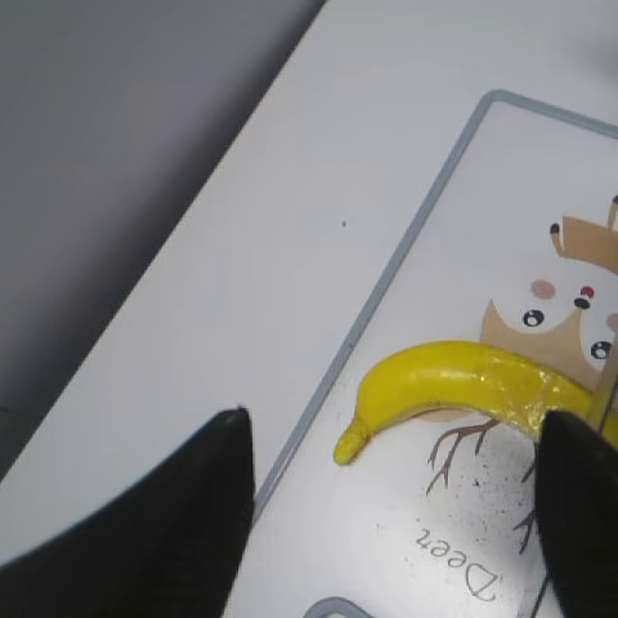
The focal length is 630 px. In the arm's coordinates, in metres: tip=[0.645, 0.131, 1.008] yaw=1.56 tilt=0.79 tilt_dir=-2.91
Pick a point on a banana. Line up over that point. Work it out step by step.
Banana: at (486, 379)
Spot straight below the gripper: (492, 524)
Offset right in the picture: about 0.004 m
Offset up in the picture: about 0.065 m
Picture right, in the arm's axes = (cos(yaw), sin(yaw)) = (cos(1.56), sin(1.56)) = (0.011, 1.000)
Picture up, in the arm's axes = (-sin(yaw), cos(yaw)) = (-1.000, 0.011)
Move = offset right * picture right + offset up * picture up = 0.004 * (0.011, 1.000) + 0.065 * (-1.000, 0.011) = (-0.065, 0.005) m
Goal = tip + move = (0.645, 0.131) + (-0.065, 0.005) = (0.580, 0.136) m
Distance to move = sqrt((-0.065)^2 + 0.005^2) = 0.065 m
Lined up before moving (within 0.02 m)? 0.065 >= 0.02, so no
